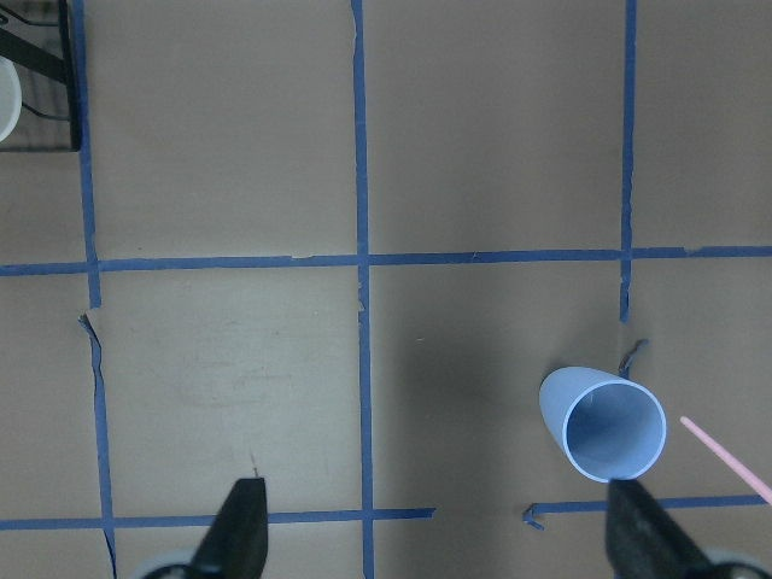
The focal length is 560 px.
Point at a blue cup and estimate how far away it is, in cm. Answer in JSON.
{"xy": [607, 422], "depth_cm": 49.3}
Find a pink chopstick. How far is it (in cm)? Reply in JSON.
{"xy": [721, 452], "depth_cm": 53.0}
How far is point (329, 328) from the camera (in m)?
0.511
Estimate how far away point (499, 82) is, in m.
0.497
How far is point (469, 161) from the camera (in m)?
0.502
